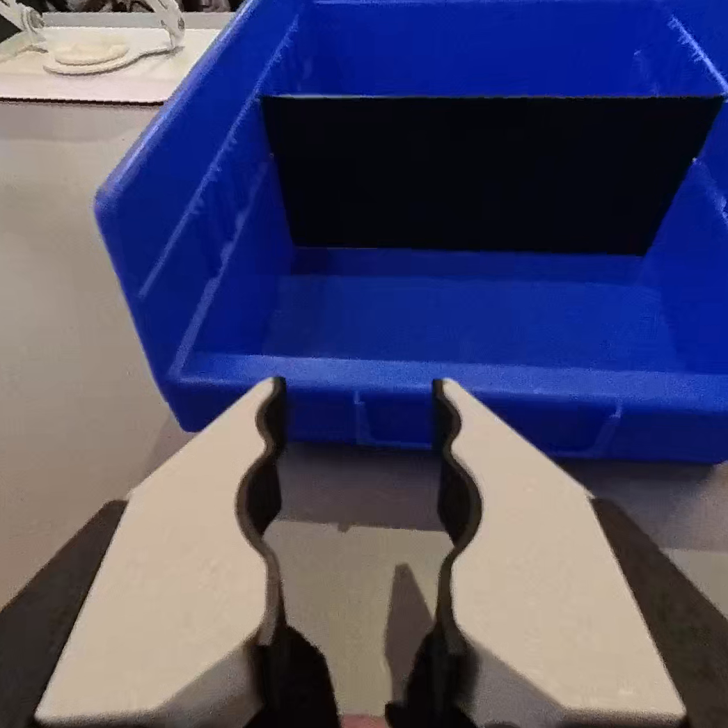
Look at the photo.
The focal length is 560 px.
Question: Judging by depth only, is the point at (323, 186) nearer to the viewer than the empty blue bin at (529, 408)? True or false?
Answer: false

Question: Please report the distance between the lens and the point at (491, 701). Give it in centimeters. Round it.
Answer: around 6 cm

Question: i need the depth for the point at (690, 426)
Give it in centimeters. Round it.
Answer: around 16 cm

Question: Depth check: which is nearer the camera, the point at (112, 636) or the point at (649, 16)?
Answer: the point at (112, 636)

